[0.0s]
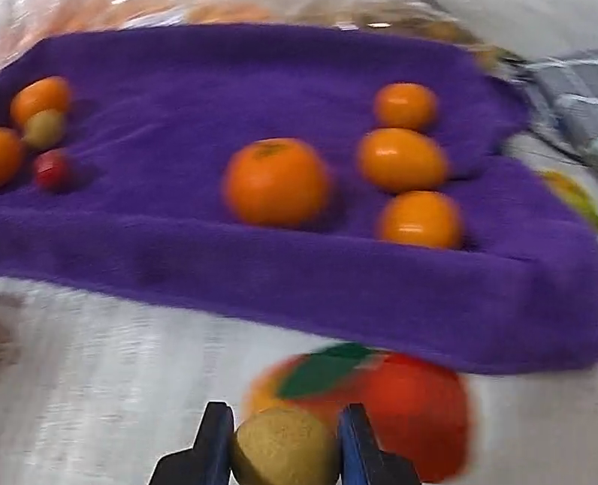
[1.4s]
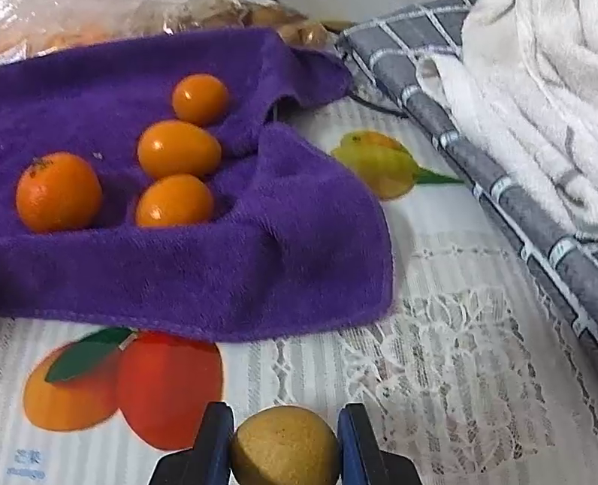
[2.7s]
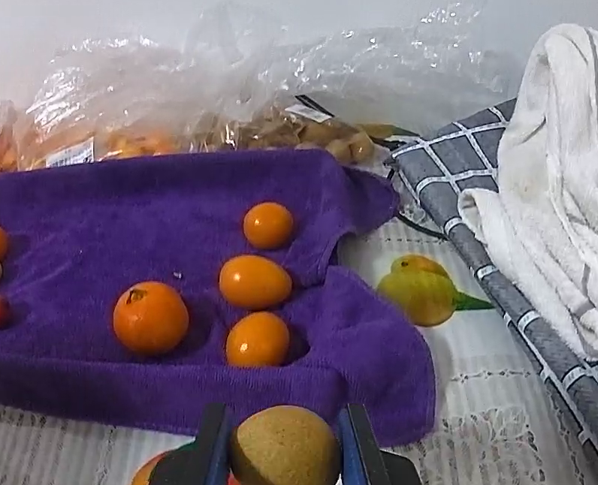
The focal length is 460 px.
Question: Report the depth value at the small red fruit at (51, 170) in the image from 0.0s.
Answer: about 215 mm

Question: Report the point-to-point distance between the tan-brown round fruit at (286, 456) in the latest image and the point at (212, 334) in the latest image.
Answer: about 169 mm

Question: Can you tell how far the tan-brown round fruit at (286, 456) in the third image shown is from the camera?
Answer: about 96 mm

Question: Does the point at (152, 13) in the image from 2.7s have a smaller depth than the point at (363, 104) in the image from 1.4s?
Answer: no

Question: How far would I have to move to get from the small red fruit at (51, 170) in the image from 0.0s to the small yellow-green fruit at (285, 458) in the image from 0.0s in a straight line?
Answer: about 194 mm

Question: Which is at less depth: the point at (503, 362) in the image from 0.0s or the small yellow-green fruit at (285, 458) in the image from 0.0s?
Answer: the small yellow-green fruit at (285, 458) in the image from 0.0s

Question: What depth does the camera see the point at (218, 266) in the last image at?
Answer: about 304 mm

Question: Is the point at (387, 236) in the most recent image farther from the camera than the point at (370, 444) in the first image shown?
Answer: yes

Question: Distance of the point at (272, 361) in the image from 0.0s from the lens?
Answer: about 166 mm

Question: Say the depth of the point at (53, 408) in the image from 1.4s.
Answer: about 151 mm

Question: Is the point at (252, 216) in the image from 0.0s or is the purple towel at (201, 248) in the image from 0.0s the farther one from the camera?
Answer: the point at (252, 216) in the image from 0.0s

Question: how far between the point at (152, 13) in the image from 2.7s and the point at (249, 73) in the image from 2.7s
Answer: about 134 mm

